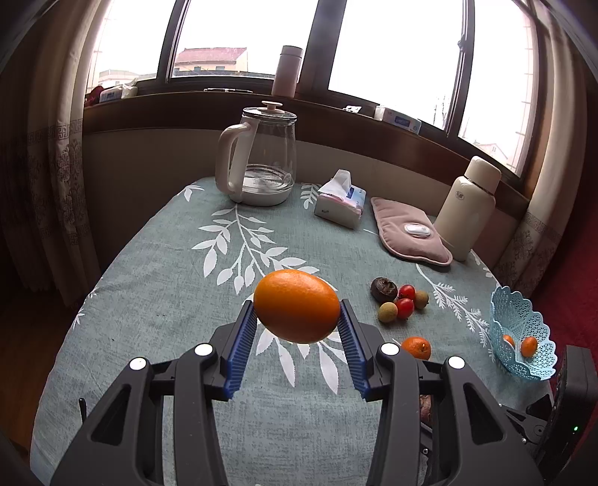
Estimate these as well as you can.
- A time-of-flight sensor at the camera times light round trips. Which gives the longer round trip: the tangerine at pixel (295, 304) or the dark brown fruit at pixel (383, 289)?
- the dark brown fruit
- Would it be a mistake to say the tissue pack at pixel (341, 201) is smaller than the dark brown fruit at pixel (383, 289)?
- yes
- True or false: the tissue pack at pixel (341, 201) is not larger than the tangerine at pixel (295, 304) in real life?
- false
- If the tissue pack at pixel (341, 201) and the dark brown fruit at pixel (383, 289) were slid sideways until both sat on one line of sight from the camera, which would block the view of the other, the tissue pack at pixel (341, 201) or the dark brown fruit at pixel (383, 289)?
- the dark brown fruit
